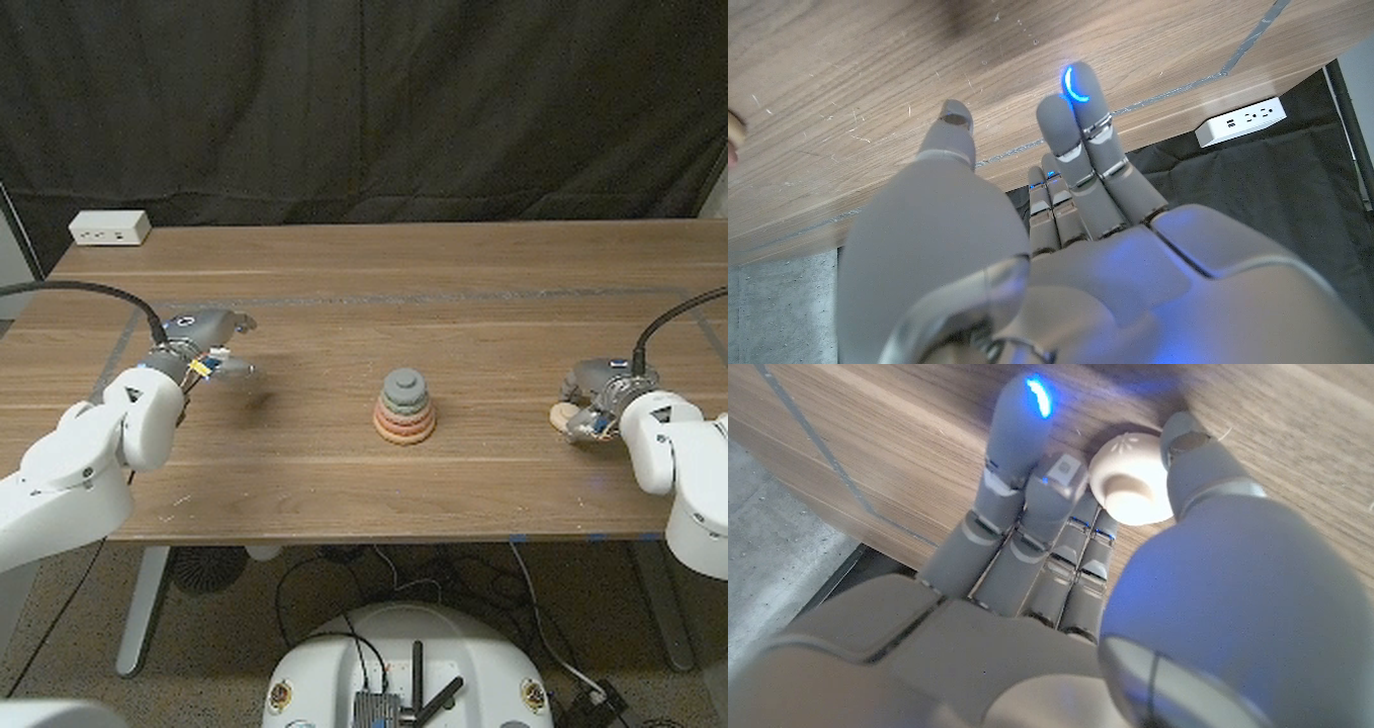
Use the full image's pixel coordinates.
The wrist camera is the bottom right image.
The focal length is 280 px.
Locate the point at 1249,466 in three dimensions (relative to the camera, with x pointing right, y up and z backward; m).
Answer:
(0.087, 0.032, -0.124)

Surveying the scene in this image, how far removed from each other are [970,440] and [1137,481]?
118 mm

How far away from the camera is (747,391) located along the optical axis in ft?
0.889

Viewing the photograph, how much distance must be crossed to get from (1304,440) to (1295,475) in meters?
0.017

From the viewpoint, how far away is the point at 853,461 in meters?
0.301

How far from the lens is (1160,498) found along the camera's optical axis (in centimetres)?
12.9

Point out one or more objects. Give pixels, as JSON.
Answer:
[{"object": "single cream ring", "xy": [1132, 477]}]

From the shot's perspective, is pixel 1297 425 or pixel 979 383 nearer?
pixel 1297 425

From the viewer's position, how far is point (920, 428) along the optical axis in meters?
0.203

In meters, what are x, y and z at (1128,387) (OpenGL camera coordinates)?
(0.032, 0.061, -0.119)

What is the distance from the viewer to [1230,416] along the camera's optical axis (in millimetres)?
111

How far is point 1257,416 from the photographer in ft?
0.351

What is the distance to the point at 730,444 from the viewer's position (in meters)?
0.423

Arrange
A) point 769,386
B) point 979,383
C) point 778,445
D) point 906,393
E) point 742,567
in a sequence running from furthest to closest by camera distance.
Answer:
1. point 742,567
2. point 778,445
3. point 769,386
4. point 906,393
5. point 979,383

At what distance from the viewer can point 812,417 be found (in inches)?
10.10

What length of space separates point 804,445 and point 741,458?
0.235 meters

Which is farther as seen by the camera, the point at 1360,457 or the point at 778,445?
the point at 778,445

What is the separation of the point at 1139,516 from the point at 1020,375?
8.4 cm
